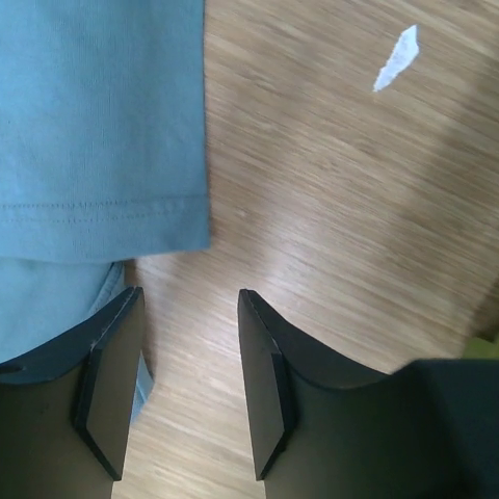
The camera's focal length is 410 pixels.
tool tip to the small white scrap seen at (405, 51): 0.141 m
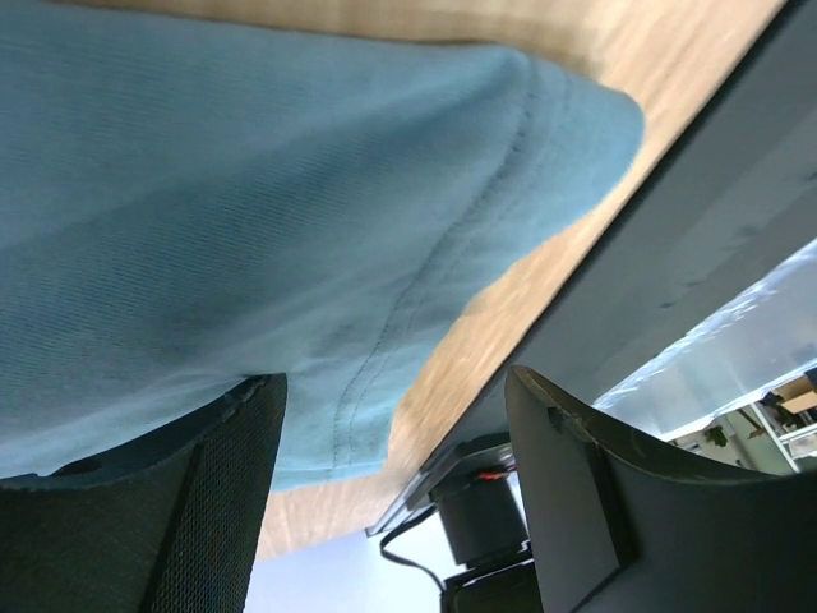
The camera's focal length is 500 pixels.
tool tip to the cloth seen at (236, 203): 0.079 m
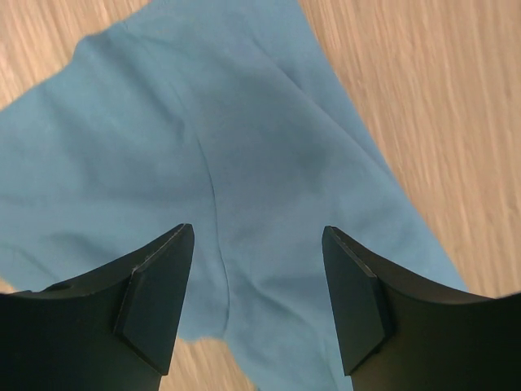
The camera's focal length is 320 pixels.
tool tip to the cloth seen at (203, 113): 0.121 m
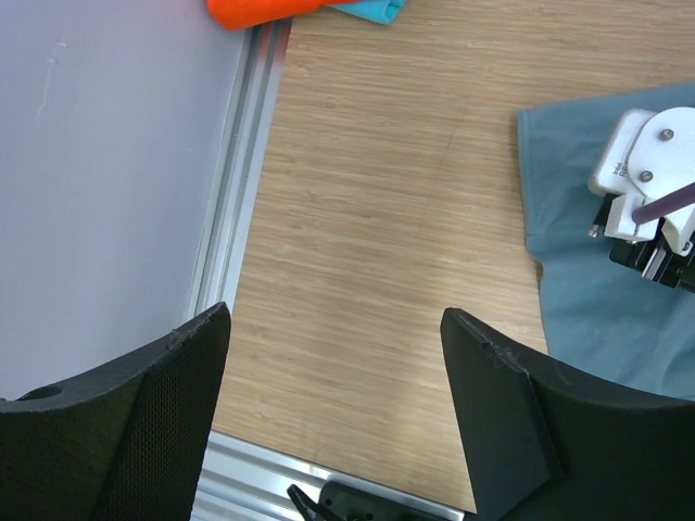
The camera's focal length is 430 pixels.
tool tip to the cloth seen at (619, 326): 0.309 m
